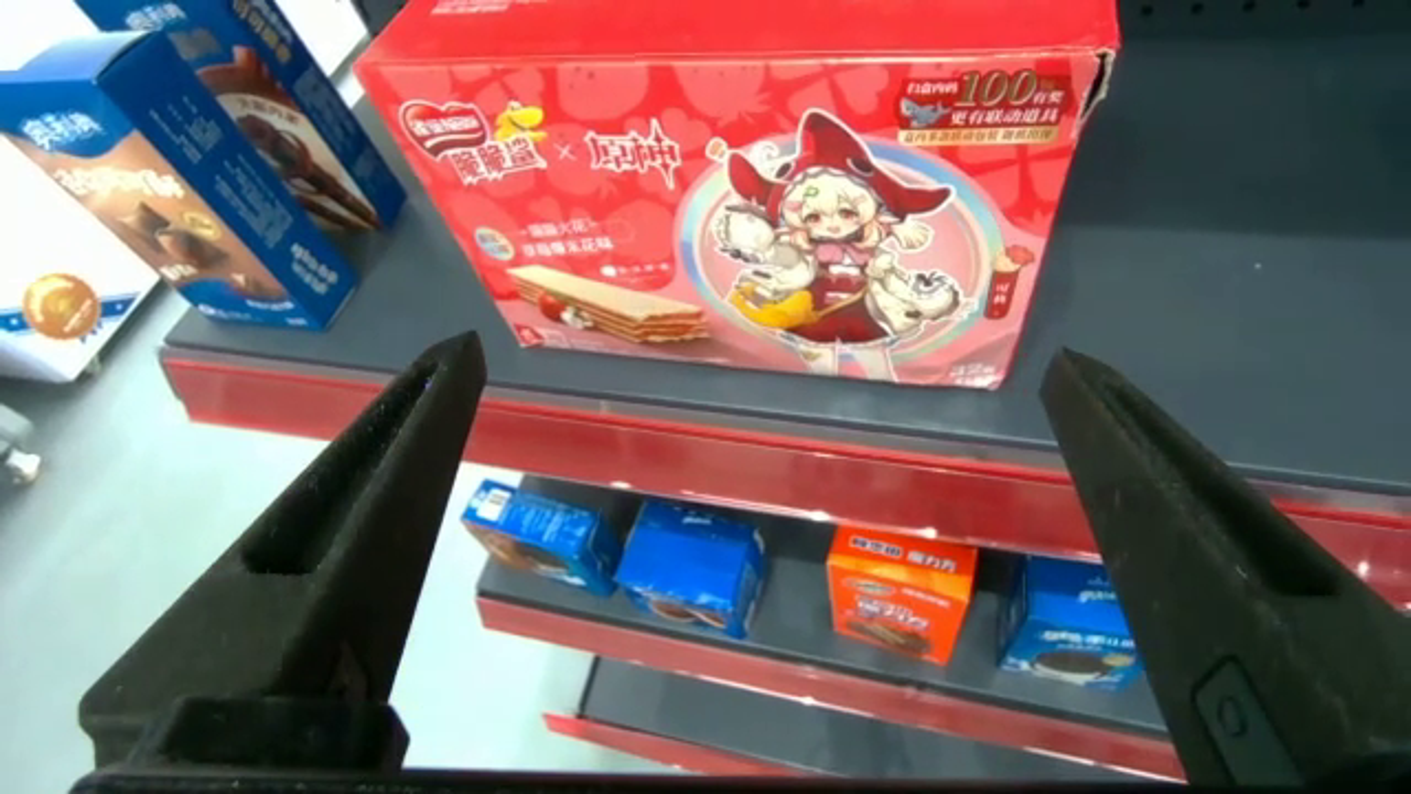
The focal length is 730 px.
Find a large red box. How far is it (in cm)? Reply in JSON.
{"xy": [741, 179], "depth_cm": 23.2}
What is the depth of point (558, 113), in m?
0.23
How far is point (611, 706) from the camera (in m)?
1.09
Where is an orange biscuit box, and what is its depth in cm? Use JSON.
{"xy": [898, 574], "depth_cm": 52.2}
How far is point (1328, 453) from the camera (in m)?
0.26
